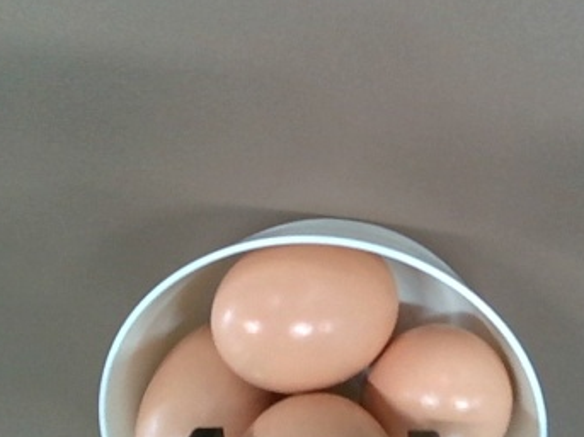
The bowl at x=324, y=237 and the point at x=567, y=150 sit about 7.5 cm from each other.
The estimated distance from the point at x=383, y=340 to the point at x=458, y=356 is 2.1 cm.
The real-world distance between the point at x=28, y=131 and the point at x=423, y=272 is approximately 12.5 cm.
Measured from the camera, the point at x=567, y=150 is 18.1 cm away.
